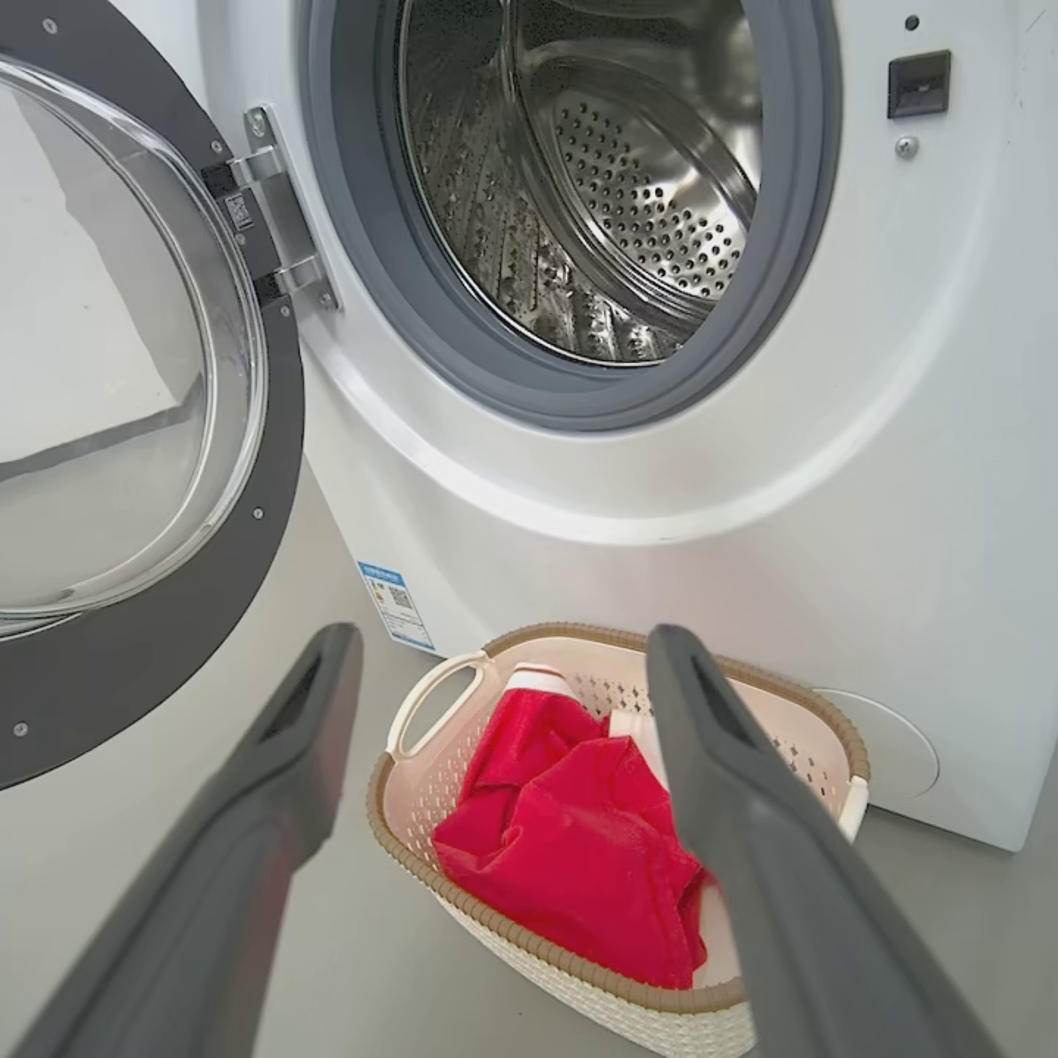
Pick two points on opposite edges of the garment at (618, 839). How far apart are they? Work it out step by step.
True span ≈ 17.4 cm
Edges: (470, 766), (703, 882)
Apparent span = sqrt((703 - 470)^2 + (882 - 766)^2) = 260 px
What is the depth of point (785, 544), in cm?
41.2
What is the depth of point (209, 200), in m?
0.466
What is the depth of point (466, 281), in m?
0.555
